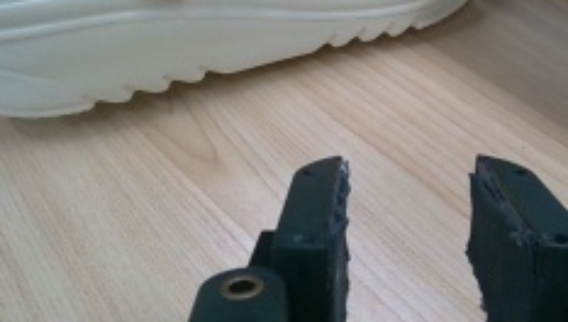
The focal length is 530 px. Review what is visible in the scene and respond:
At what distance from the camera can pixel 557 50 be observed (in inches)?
10.37

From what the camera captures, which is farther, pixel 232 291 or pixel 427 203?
pixel 427 203

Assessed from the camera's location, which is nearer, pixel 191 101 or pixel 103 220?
pixel 103 220

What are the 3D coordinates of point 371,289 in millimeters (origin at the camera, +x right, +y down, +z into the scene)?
(31, 45, 182)

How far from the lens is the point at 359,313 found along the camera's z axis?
0.176 meters

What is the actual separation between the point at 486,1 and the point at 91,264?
9.77 inches

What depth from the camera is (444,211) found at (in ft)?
0.661

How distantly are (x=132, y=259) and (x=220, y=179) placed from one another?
46 millimetres

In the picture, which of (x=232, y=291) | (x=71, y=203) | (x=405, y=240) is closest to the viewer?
(x=232, y=291)

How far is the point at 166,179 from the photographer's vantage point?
22.5cm

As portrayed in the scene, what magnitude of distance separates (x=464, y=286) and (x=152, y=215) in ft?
0.394

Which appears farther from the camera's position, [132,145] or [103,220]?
[132,145]

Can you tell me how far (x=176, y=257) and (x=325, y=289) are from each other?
0.132 metres

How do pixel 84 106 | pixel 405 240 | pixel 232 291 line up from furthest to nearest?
1. pixel 84 106
2. pixel 405 240
3. pixel 232 291

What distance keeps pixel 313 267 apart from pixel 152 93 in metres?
0.203

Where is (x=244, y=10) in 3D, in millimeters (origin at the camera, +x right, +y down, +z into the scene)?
(-16, -64, 232)

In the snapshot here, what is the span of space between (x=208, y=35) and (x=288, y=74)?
48 mm

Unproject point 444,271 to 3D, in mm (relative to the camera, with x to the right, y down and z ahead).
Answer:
(58, 40, 183)

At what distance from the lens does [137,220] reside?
0.694ft

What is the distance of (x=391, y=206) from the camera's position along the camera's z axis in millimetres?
205

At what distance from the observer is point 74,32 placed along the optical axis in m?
0.214

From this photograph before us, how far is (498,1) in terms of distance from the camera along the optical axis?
0.298 metres

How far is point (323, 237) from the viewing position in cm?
7.6
